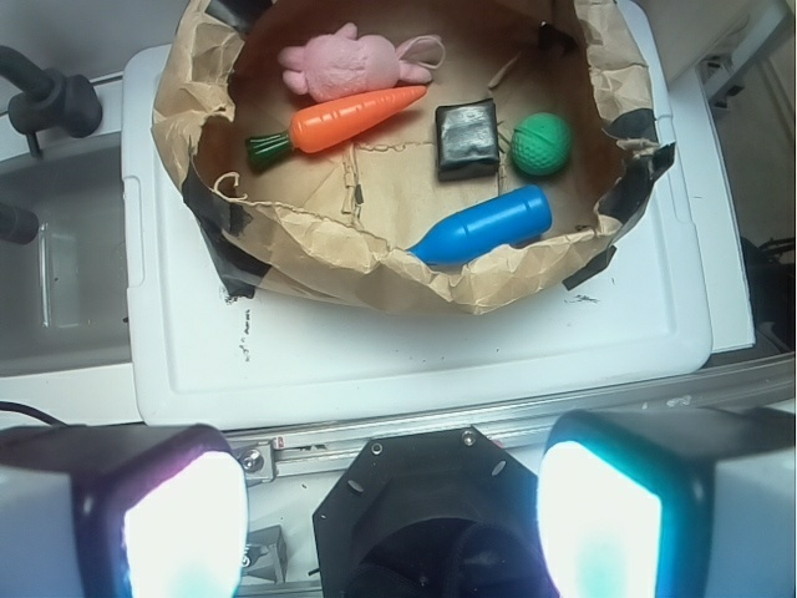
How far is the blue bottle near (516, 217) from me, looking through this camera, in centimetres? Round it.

The depth is 26 cm.

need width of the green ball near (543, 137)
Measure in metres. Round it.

The green ball near (543, 137): about 0.04 m.

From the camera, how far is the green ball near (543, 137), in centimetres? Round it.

It's about 26 cm away.

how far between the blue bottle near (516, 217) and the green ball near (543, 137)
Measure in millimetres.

My estimate is 56 mm.

